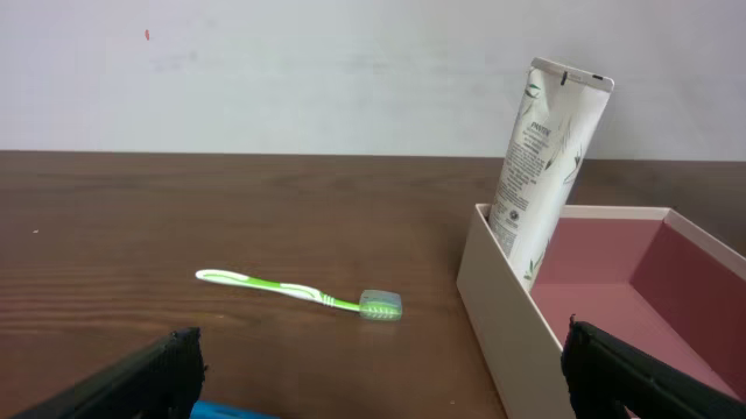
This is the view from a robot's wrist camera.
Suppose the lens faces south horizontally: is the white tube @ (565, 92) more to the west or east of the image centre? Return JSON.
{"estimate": "west"}

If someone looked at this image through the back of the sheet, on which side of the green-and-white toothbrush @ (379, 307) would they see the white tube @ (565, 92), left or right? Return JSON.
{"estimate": "left"}

